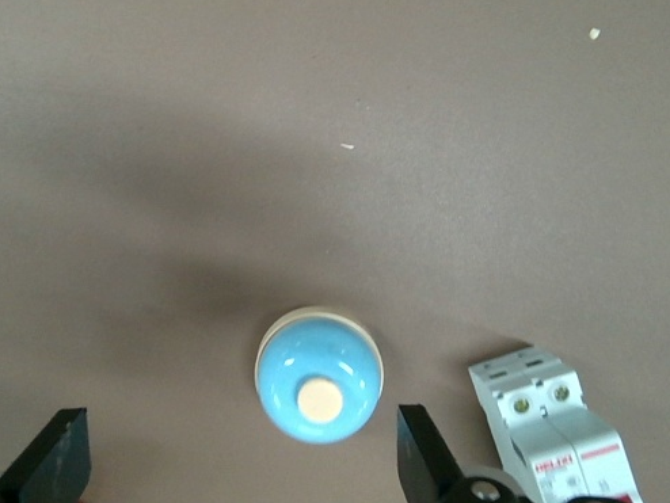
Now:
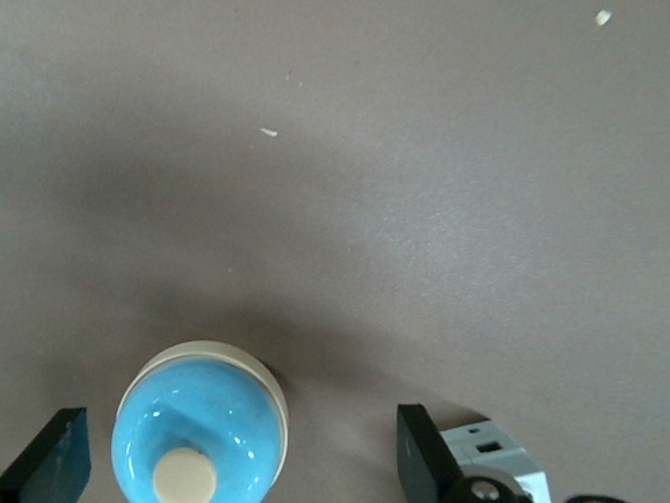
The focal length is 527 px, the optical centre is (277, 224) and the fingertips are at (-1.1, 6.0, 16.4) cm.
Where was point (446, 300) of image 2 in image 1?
[492, 259]
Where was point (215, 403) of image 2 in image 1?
[332, 347]
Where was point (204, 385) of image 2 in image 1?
[321, 335]
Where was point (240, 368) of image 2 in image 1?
[341, 321]
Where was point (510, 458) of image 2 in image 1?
[550, 368]
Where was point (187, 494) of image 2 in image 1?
[324, 409]
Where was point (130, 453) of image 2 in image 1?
[275, 391]
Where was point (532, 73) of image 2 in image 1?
[542, 81]
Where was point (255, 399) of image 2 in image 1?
[357, 342]
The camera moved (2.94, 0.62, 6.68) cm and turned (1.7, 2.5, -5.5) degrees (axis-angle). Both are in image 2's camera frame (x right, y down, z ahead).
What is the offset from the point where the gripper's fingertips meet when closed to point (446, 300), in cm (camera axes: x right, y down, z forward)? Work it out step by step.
In image 1: (492, 259)
Lens distortion: small, but the shift is too small to rely on once the turn is undone
Depth ≈ 19.5 cm
Right of the camera = (x - centre x) × depth / focal length = (446 - 277) × 19.5 / 527 = 6.3 cm
Down from the camera = (y - centre y) × depth / focal length = (300 - 224) × 19.5 / 527 = 2.8 cm
Offset = (right, down, depth) - fingertips = (6.3, 2.8, 19.5) - (-1.1, 6.0, 16.4) = (7.4, -3.2, 3.1) cm
Between the fingers? no
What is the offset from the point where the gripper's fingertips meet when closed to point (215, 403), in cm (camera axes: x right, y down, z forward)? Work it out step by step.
In image 1: (332, 347)
Lens distortion: small
With the camera's turn undone = (332, 347) rotated by (-1.7, -2.5, 5.5) degrees = (296, 367)
Parallax in x = 296 - 215 = 81 px
Pixels from centre = 296 - 277 = 19 px
Depth = (focal length × move right - pixels from centre × move ahead) / parallax = (527 × 2.94 - 19 × 6.68) / 81 = (1549.38 - 126.92) / 81 = 1422.46 / 81 = 17.6 cm
Right of the camera = (x - centre x) × depth / focal length = (215 - 277) × 17.6 / 527 = -2.1 cm
Down from the camera = (y - centre y) × depth / focal length = (403 - 224) × 17.6 / 527 = 6.0 cm
Offset = (right, down, depth) - fingertips = (-2.1, 6.0, 17.6) - (-1.1, 6.0, 16.4) = (-1.0, 0.0, 1.2) cm
Between the fingers? maybe
